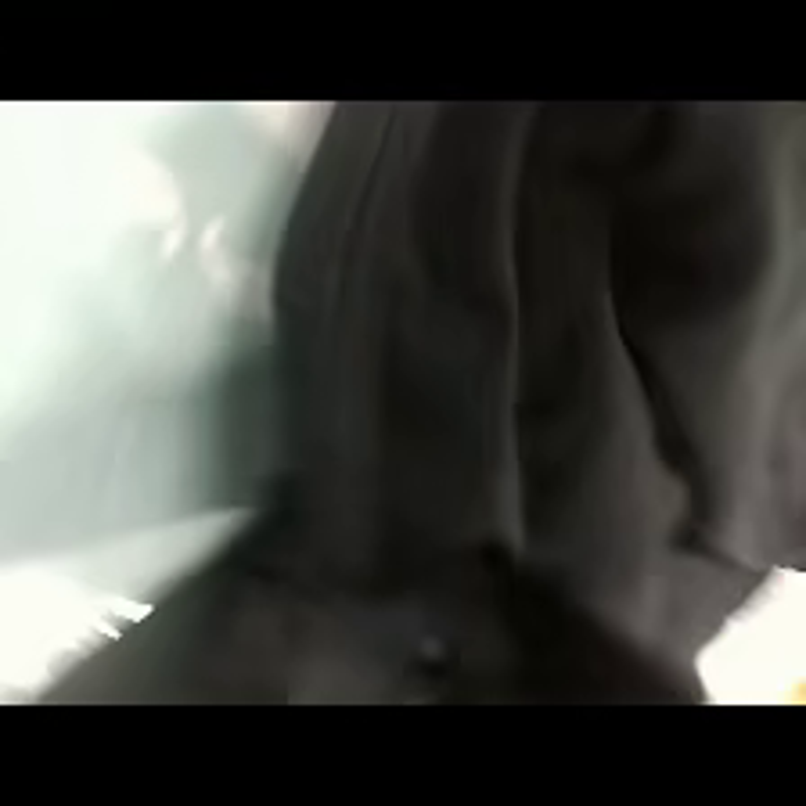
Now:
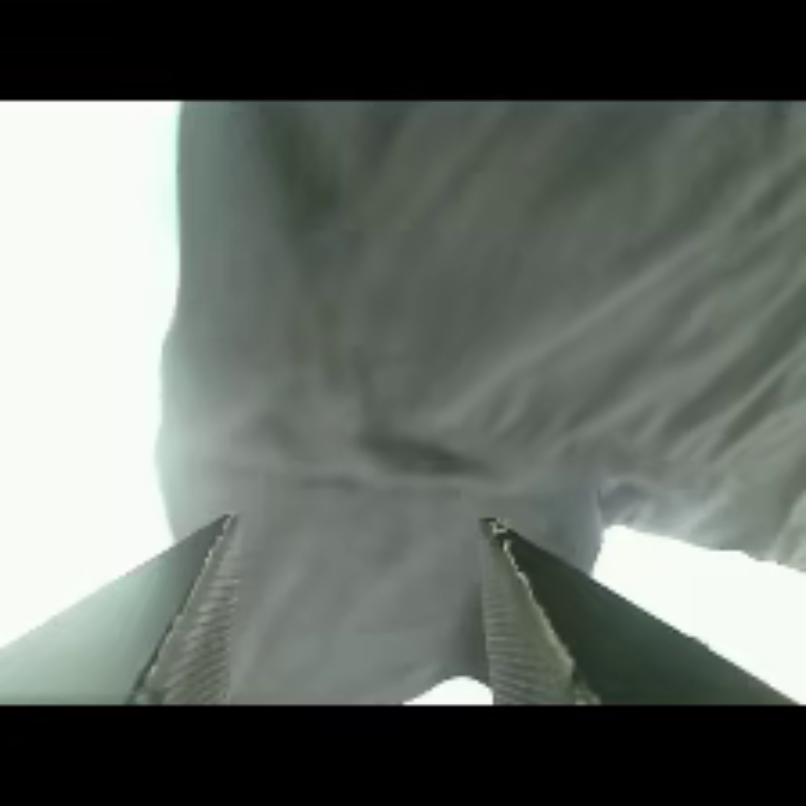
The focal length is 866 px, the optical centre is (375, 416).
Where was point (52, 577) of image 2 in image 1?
out of view
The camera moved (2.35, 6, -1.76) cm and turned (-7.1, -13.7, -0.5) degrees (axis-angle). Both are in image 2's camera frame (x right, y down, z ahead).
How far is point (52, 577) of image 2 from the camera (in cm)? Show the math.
Same point in image 1: out of view, so can't triangulate
Depth ≈ 22.6 cm
